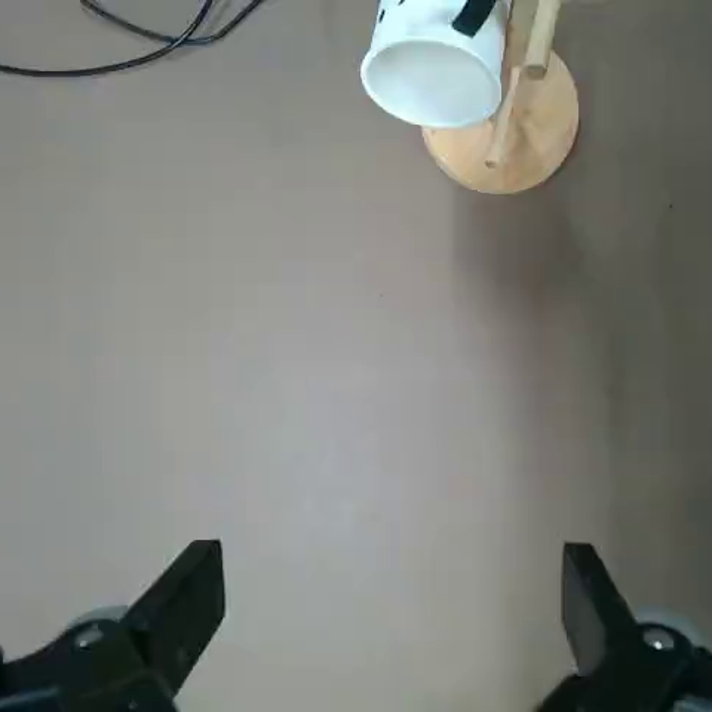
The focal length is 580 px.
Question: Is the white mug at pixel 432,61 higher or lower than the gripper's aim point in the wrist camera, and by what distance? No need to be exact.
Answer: 21 cm up

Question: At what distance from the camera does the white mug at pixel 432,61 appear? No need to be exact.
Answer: 36 cm

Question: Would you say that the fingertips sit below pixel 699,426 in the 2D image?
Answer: yes

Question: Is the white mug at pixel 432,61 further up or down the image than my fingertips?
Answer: up

